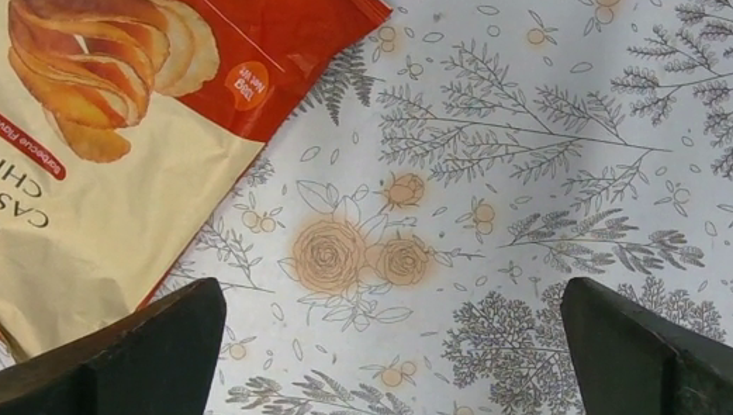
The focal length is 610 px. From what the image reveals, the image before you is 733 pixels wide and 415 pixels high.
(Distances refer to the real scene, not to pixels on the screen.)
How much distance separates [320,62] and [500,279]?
0.494ft

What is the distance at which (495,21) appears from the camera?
0.32 m

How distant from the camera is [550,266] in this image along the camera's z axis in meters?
0.33

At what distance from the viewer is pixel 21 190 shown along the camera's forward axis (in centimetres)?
32.7

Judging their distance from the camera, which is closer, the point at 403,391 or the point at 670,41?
the point at 670,41

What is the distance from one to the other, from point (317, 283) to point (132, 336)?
240mm

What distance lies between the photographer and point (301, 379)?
0.35m

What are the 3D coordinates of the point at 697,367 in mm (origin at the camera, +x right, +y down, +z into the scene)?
(48, 23, 85)

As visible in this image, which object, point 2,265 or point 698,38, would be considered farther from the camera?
point 2,265

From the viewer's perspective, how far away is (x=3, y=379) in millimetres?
87

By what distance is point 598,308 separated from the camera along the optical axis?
0.405 feet

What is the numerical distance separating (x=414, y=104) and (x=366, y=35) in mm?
44

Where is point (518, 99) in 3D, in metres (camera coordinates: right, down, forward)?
(0.081, -0.058, 0.322)

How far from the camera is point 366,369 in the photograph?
0.34m

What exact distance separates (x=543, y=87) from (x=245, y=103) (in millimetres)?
156

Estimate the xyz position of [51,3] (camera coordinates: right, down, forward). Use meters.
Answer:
(-0.155, -0.101, 0.308)

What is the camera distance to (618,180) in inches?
12.64

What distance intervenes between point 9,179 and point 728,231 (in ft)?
1.25

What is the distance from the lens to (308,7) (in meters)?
0.31

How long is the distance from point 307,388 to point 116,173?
15.7cm
